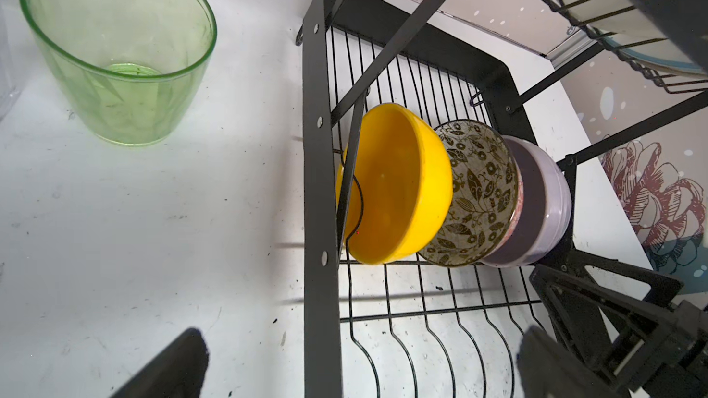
The green tumbler at pixel (120, 20): lateral and vertical shift needed to align the TCP?
A: 15.6 centimeters to the left, 6.7 centimeters up
B: 15.6 centimeters to the right, 6.7 centimeters down
C: 15.6 centimeters to the left, 6.7 centimeters down
D: 15.6 centimeters to the right, 6.7 centimeters up
A

teleop check: sideways distance from claw to the yellow bowl at pixel (402, 160)?
A: 3.6 centimeters to the right
B: 3.6 centimeters to the left
A

How far is the yellow bowl at pixel (402, 160) beyond where the jaws currently end, along the gripper axis?
A: 16.4 centimeters
B: 6.5 centimeters
C: 25.9 centimeters
D: 10.3 centimeters
A

distance from camera to the green tumbler at pixel (120, 20)?
A: 36.8 centimeters
B: 21.4 centimeters
B

